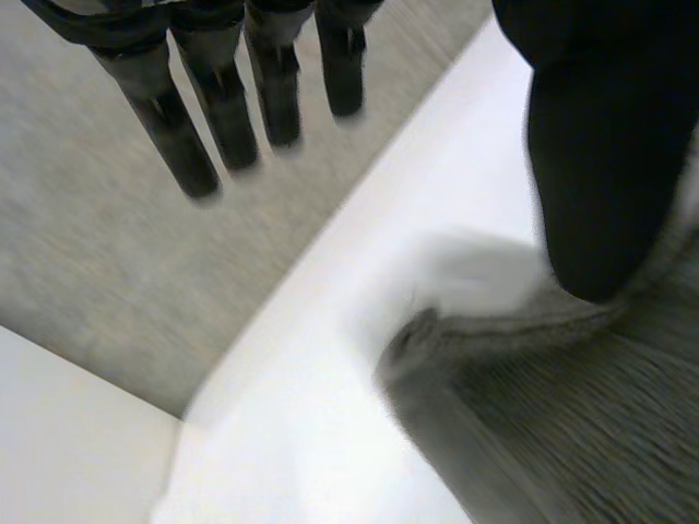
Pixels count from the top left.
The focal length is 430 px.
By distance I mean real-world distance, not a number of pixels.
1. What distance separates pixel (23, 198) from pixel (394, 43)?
17.8 inches
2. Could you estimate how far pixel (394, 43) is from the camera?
20.3 inches
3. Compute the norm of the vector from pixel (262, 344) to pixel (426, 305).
9.9 inches
